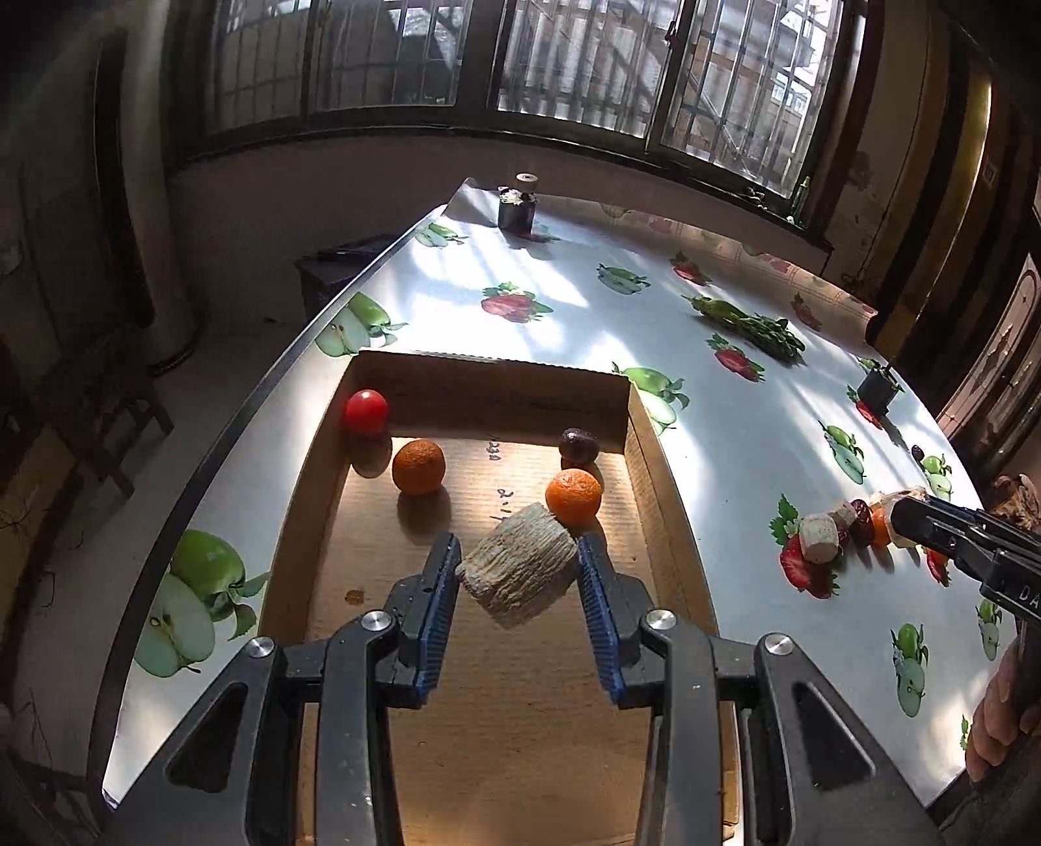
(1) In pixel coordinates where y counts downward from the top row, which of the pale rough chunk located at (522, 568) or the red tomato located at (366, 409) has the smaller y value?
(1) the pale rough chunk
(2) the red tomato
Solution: 2
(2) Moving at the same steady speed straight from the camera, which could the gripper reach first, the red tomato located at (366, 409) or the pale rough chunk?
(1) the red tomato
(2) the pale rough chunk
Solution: 2
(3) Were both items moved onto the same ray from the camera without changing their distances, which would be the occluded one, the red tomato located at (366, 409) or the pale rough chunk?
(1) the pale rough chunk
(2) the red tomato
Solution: 2
